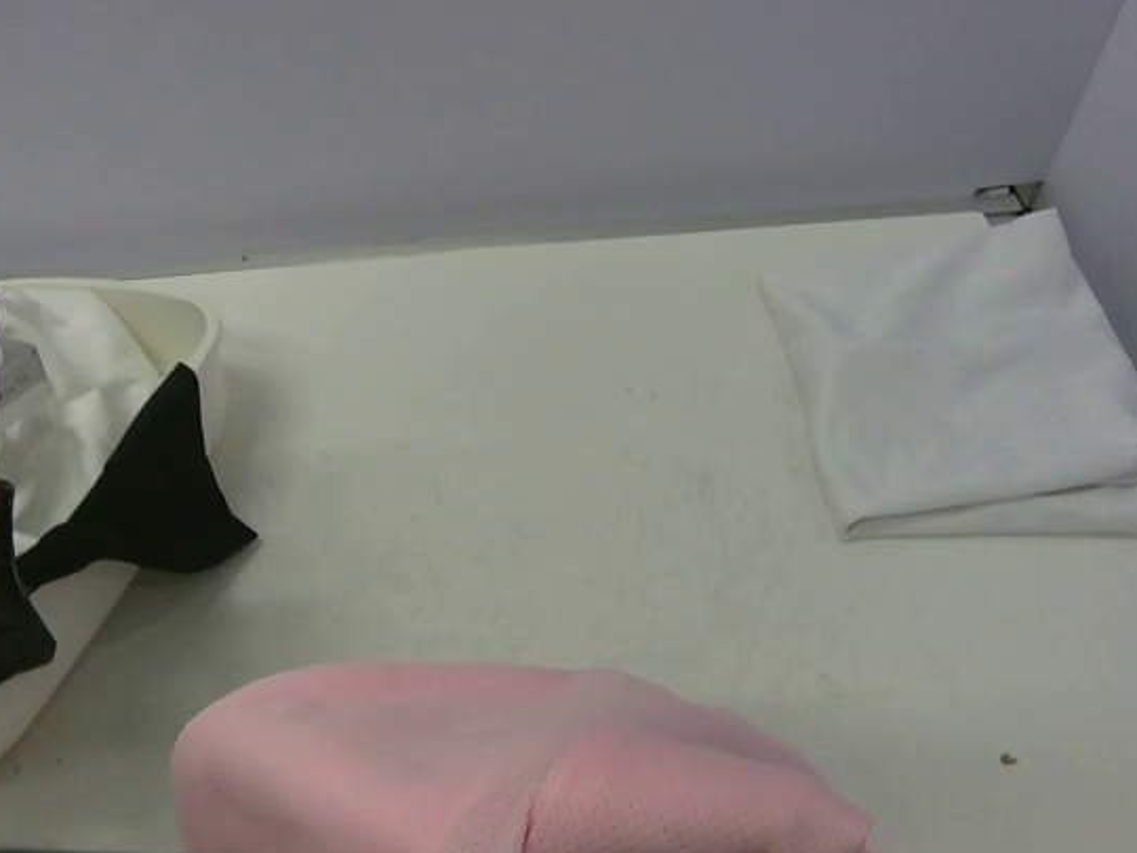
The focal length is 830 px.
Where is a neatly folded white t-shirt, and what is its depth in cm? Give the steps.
Pixel: (963, 378)
Opposite edges: (811, 436), (1132, 364)
Size in the image = √((1132 - 811)² + (436 - 364)²) = 329 px
True size ≈ 17.0 cm
Depth = focal length · true size / size in the image = 830 · 17.0 / 329 = 42.9 cm
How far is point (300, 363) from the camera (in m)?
0.521
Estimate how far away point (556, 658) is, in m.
0.411
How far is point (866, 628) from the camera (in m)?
0.397
